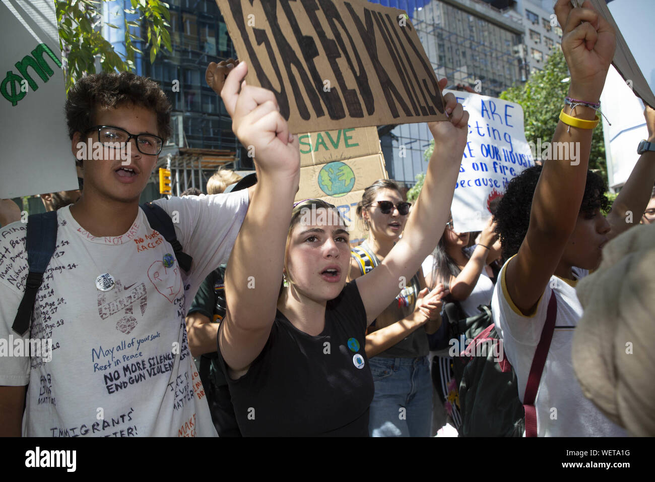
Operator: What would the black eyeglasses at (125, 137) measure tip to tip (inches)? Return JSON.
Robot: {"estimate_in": 5.5}
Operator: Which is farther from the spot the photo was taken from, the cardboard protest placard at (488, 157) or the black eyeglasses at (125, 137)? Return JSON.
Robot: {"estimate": "cardboard protest placard"}
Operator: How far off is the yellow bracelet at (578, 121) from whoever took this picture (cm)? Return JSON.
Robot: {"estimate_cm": 110.8}
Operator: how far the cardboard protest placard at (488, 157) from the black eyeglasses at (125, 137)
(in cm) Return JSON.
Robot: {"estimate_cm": 148.6}
